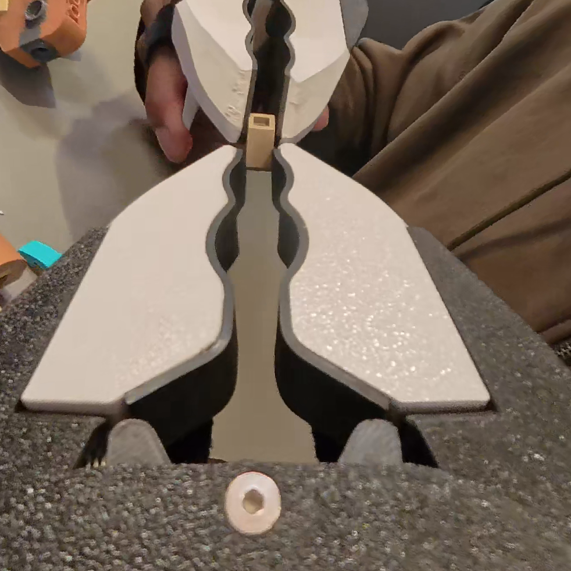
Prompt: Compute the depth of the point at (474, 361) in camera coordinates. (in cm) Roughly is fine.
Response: 7 centimeters.

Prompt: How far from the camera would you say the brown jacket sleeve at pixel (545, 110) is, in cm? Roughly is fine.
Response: 27 centimeters.

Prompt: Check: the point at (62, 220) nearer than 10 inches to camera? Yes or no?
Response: Yes.

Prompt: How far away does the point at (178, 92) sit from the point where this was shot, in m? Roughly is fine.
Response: 0.18 meters.

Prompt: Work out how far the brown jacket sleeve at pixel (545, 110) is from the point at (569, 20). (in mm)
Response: 70 millimeters.

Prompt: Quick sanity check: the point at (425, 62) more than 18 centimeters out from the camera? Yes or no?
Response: Yes.

